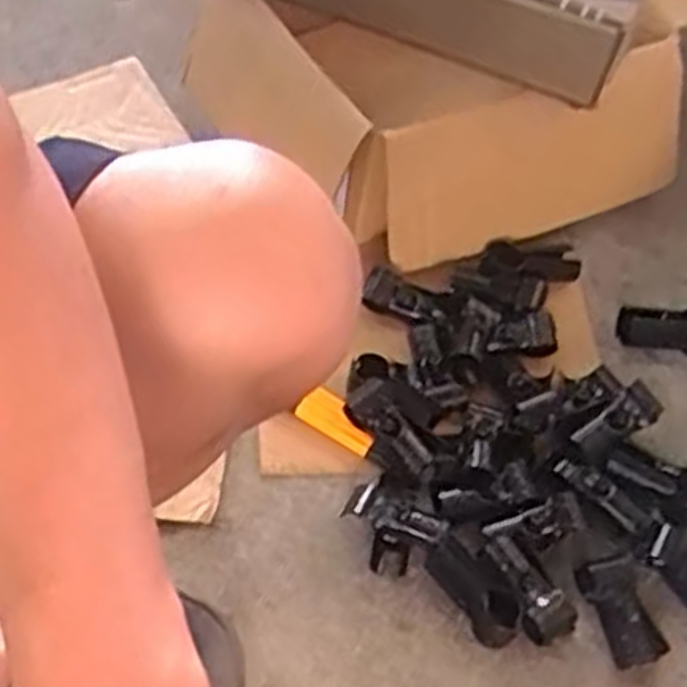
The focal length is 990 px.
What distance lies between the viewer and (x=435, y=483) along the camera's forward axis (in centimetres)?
79.1

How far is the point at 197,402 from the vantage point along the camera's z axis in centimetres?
40.5

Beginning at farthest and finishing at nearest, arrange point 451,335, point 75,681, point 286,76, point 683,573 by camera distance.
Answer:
point 286,76
point 451,335
point 683,573
point 75,681

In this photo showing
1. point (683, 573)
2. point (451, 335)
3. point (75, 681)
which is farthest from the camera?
point (451, 335)

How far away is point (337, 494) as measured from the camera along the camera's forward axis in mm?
785

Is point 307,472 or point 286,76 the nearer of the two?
point 307,472

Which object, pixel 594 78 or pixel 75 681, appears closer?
pixel 75 681

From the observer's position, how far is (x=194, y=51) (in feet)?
3.379

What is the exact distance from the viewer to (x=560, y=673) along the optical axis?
0.724 meters

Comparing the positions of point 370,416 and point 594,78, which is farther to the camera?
point 594,78

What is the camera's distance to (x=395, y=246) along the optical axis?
89.4 cm

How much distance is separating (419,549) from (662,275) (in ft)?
1.262

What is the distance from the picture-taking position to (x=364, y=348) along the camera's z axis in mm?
847

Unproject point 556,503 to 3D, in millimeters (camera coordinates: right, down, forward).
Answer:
(157, 121, 761)

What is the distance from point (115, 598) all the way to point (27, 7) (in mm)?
1099

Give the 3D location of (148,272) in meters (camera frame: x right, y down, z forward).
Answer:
(-0.077, -0.028, 0.389)

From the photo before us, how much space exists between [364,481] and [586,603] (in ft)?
0.612

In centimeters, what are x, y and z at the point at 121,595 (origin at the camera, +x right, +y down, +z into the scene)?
(-6.9, 7.8, 29.9)

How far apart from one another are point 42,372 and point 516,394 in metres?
0.576

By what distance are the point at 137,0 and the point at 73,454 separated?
945 millimetres

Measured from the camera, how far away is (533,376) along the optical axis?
86.1cm

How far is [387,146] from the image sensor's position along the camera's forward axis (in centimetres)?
85.5

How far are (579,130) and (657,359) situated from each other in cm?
20.8
